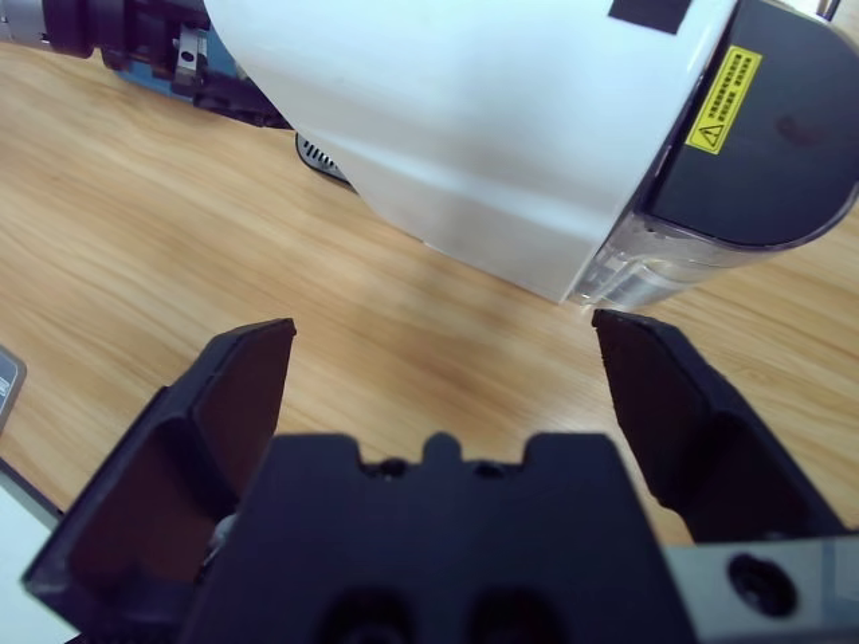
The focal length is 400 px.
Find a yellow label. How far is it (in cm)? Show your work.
Location: (741, 63)
Opposite edges: (709, 93), (740, 106)
Apparent size = √((740 − 709)² + (106 − 93)²) = 34 px
Physical size ≈ 1.3 cm
Depth = focal length × physical size ÷ apparent size = 400 × 1.3 ÷ 34 = 15.3 cm
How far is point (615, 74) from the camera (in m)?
0.116
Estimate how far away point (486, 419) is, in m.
0.318
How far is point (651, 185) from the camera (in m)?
0.152
